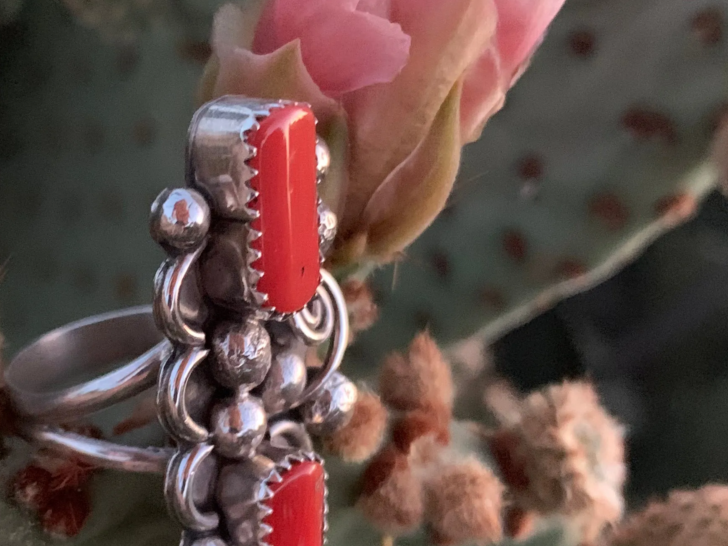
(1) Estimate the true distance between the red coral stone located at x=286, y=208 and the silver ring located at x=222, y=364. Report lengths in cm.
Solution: 1.4 cm
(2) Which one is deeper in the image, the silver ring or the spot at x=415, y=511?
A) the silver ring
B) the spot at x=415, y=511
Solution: B) the spot at x=415, y=511
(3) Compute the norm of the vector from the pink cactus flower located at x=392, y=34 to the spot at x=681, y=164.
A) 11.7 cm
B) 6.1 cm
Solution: B) 6.1 cm
